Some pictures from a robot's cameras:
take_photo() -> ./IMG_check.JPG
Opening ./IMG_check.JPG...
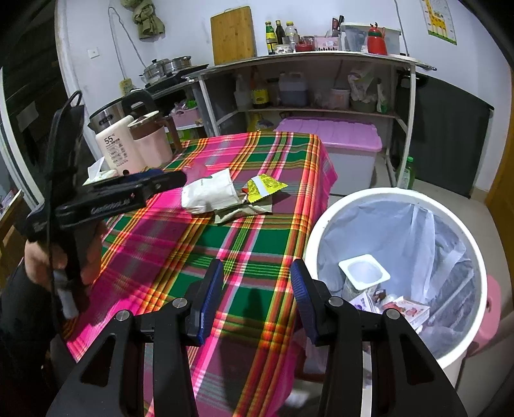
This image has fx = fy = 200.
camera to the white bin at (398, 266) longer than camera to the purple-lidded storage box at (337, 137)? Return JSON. {"value": false}
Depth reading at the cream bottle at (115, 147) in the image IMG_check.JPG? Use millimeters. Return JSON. {"value_mm": 396}
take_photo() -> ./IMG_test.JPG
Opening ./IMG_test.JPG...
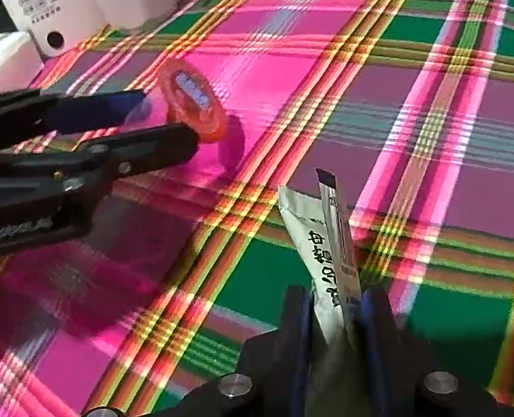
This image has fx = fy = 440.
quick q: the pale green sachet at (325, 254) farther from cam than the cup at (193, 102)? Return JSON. {"value": false}
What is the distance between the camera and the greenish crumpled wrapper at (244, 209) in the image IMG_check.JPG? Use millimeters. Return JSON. {"value_mm": 250}
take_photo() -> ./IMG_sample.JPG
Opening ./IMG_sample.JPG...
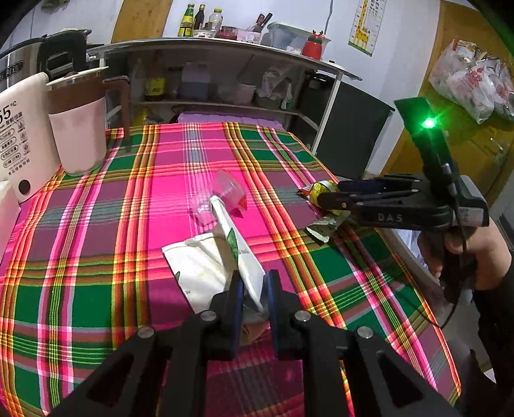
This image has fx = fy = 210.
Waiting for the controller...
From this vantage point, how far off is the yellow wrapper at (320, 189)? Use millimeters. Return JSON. {"value_mm": 229}
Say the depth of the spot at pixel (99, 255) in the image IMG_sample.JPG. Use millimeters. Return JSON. {"value_mm": 130}
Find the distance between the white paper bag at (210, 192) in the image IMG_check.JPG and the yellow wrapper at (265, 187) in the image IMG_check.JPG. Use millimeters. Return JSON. {"value_mm": 70}
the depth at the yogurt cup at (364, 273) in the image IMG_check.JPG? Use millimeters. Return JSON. {"value_mm": 237}
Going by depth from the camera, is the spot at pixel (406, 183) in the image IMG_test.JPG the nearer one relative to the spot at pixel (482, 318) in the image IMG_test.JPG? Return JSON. {"value": false}
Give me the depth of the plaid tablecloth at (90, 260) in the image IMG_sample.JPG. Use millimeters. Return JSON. {"value_mm": 124}
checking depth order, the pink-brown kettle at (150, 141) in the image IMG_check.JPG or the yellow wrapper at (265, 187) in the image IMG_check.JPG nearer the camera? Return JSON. {"value": "yellow wrapper"}
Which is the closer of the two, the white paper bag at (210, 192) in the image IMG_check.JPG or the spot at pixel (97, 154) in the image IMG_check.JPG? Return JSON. {"value": "white paper bag at (210, 192) in the image IMG_check.JPG"}
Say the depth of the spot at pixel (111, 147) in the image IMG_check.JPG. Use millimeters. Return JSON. {"value_mm": 389}
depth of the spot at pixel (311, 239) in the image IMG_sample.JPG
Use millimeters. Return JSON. {"value_mm": 197}
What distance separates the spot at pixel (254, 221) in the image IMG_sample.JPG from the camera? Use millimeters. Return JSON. {"value_mm": 199}
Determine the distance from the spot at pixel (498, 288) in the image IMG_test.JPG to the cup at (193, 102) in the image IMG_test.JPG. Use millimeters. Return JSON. {"value_mm": 154}
